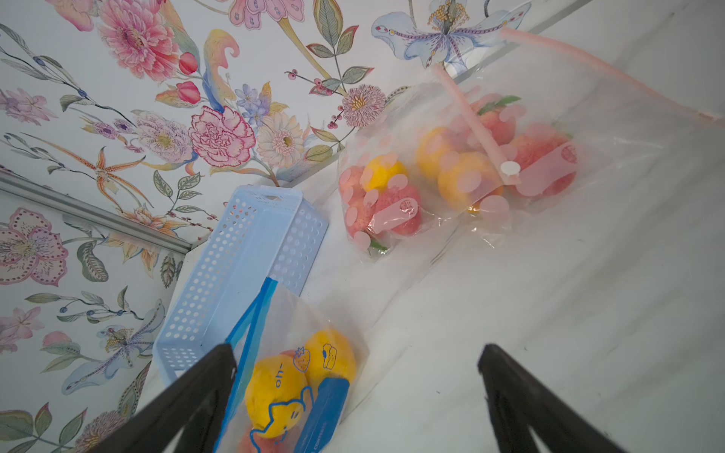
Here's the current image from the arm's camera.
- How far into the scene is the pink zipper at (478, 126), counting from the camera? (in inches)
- roughly 11.1 in
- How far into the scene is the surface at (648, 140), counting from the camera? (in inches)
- roughly 9.5 in
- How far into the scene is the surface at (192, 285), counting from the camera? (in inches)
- roughly 20.2 in
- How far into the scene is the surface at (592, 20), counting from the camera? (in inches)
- roughly 12.8 in
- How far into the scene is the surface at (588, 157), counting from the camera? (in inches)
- roughly 10.4 in
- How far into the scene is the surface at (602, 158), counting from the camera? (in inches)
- roughly 10.1 in
